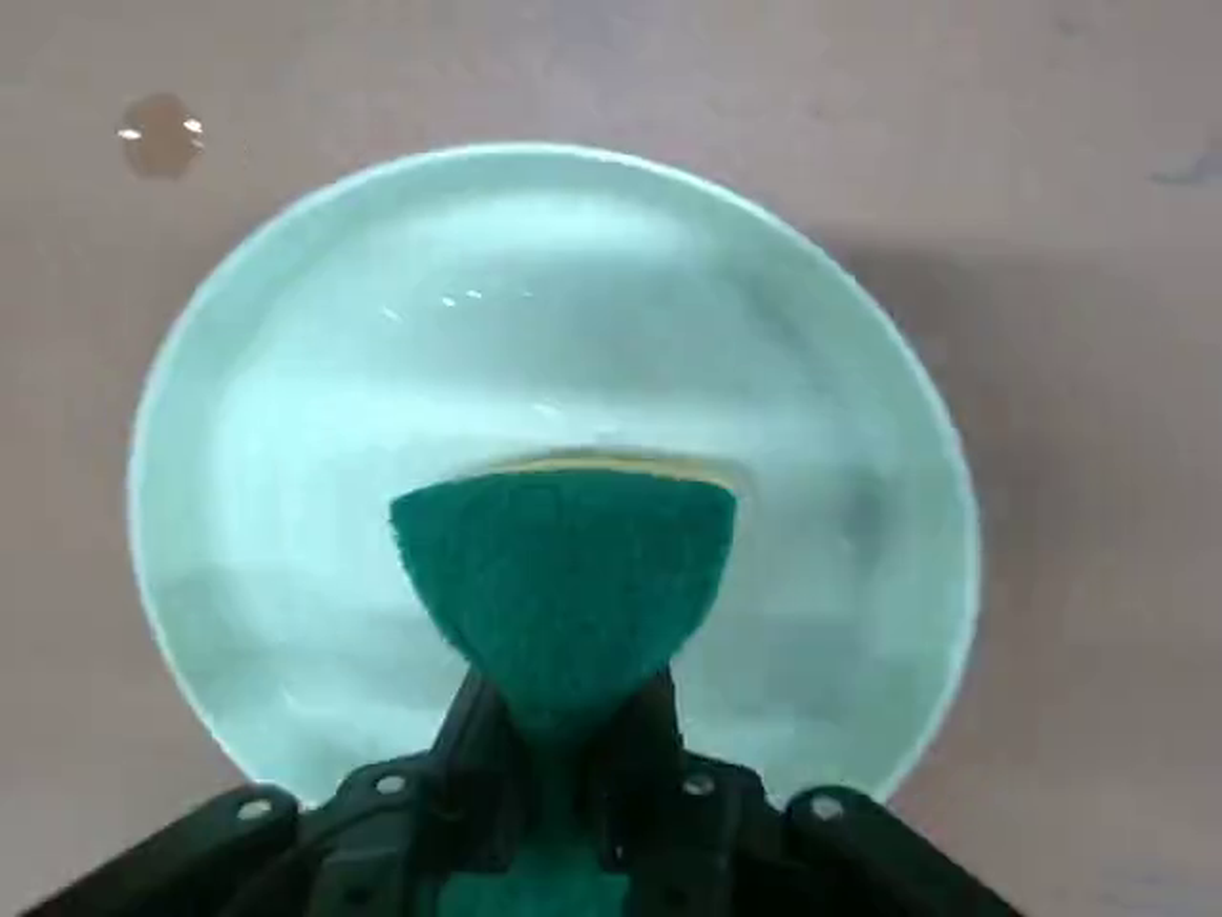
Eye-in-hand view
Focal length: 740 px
Which is at less depth: the sponge @ (562, 572) or the pale mint plate @ (285, 365)?
sponge
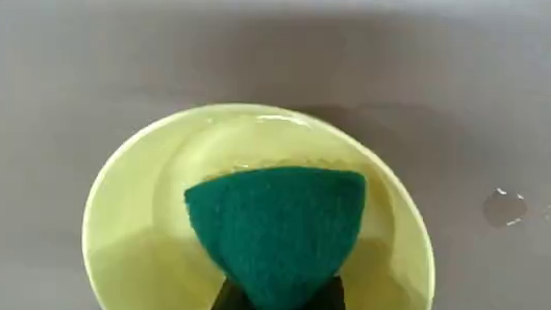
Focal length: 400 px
Which is at less depth: the sponge @ (274, 229) or the small yellow dish @ (129, 260)?
sponge
